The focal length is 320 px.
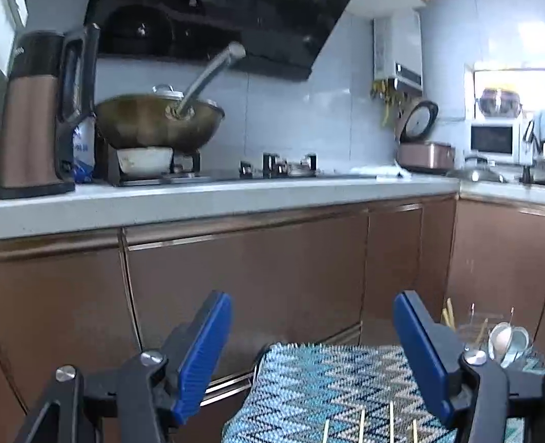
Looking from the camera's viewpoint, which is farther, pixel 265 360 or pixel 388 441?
pixel 265 360

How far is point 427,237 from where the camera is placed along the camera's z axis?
3.172 ft

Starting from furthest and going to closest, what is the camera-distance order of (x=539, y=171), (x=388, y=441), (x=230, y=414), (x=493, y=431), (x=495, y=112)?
(x=495, y=112), (x=539, y=171), (x=230, y=414), (x=388, y=441), (x=493, y=431)

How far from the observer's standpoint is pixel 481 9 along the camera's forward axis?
1.22m

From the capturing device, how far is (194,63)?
0.96 meters

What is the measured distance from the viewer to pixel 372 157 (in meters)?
1.59

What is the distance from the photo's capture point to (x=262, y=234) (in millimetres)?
569

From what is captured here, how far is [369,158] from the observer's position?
1571 millimetres

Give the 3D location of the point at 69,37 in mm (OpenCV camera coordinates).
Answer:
(-327, -275, 350)

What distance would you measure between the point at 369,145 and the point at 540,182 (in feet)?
3.01

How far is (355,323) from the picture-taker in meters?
0.79

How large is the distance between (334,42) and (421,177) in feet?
2.65

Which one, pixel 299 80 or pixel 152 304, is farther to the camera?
pixel 299 80

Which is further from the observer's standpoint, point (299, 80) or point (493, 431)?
point (299, 80)

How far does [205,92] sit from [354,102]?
786 millimetres

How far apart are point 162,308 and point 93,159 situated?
38.2cm

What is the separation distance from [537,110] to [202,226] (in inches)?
56.18

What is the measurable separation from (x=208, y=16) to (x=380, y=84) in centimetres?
102.6

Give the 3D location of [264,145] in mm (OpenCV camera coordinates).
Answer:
(-34, -294, 1205)

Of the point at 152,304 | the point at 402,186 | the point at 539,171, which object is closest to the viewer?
the point at 152,304

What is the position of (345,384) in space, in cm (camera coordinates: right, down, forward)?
(12.2, 29.3, 49.9)

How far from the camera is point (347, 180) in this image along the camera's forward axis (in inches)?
29.28

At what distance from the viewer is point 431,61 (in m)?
1.57
